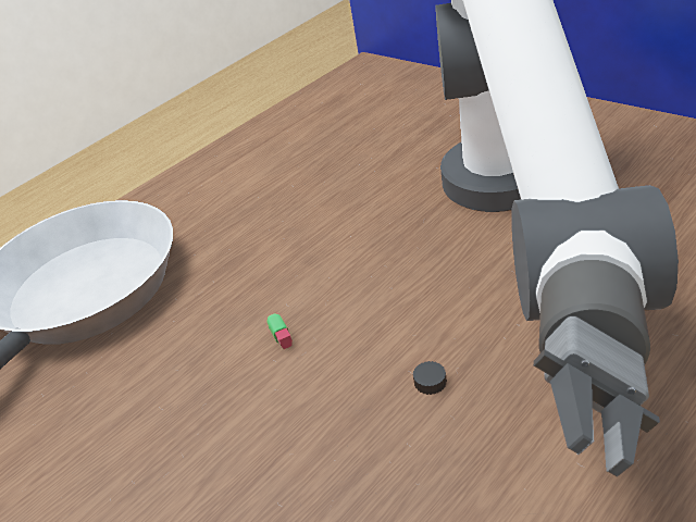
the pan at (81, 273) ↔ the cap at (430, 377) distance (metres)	0.479
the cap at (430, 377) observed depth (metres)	0.635
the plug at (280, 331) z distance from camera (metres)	0.709
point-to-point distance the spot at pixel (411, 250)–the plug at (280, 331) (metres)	0.190
